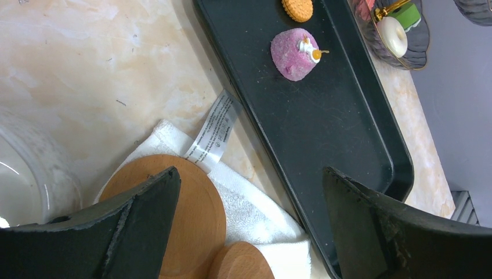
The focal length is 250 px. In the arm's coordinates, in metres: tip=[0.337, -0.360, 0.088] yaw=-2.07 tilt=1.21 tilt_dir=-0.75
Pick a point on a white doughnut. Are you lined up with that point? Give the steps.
White doughnut: pixel (391, 31)
Spot straight below the gripper: (208, 181)
Offset right in the image ≈ 0.285 m
Offset up in the image ≈ 0.246 m
Image right, in the arm's axes = (cos(yaw), sin(yaw)) = (cos(-2.07), sin(-2.07)) = (-0.479, -0.878)
Image up, in the arm's axes = (-sin(yaw), cos(yaw)) = (0.878, -0.479)
Move = offset right × image right + offset up × image up = 0.285 × (-0.479, -0.878) + 0.246 × (0.878, -0.479) = (0.079, -0.368) m
Target = tip + move = (0.337, -0.360) + (0.079, -0.368) = (0.416, -0.728) m
Length of the move = √(0.079² + (-0.368)²) = 0.376 m
Lined up (within 0.02 m)? 0.376 ≥ 0.02, so no
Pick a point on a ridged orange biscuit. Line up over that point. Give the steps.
Ridged orange biscuit: pixel (301, 13)
Spot straight below the gripper: (208, 181)
Offset right in the image ≈ 0.107 m
Offset up in the image ≈ 0.207 m
Image right, in the arm's axes = (cos(yaw), sin(yaw)) = (cos(-2.07), sin(-2.07)) = (-0.479, -0.878)
Image up, in the arm's axes = (-sin(yaw), cos(yaw)) = (0.878, -0.479)
Move = offset right × image right + offset up × image up = 0.107 × (-0.479, -0.878) + 0.207 × (0.878, -0.479) = (0.130, -0.193) m
Target = tip + move = (0.337, -0.360) + (0.130, -0.193) = (0.467, -0.553) m
Length of the move = √(0.130² + (-0.193)²) = 0.233 m
Lined up before the move (within 0.02 m)? 0.233 ≥ 0.02, so no
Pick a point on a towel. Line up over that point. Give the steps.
Towel: pixel (261, 226)
Spot straight below the gripper: (208, 181)
Offset right in the image ≈ 0.054 m
Offset up in the image ≈ -0.036 m
Image right, in the arm's axes = (cos(yaw), sin(yaw)) = (cos(-2.07), sin(-2.07)) = (-0.479, -0.878)
Image up, in the arm's axes = (-sin(yaw), cos(yaw)) = (0.878, -0.479)
Move = offset right × image right + offset up × image up = 0.054 × (-0.479, -0.878) + (-0.036) × (0.878, -0.479) = (-0.057, -0.030) m
Target = tip + move = (0.337, -0.360) + (-0.057, -0.030) = (0.280, -0.390) m
Length of the move = √((-0.057)² + (-0.030)²) = 0.064 m
Lined up before the move (within 0.02 m)? 0.064 ≥ 0.02, so no
